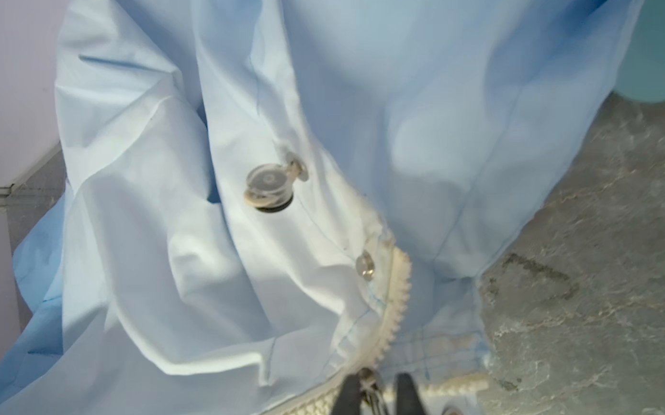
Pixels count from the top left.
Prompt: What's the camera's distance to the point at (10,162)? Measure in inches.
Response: About 25.4 inches from the camera.

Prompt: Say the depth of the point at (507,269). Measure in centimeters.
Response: That's 18.7 centimeters.

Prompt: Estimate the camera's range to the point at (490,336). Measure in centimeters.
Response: About 19.3 centimeters from the camera.

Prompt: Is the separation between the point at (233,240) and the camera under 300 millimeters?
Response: Yep.

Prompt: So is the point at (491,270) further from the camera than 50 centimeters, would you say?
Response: Nope.

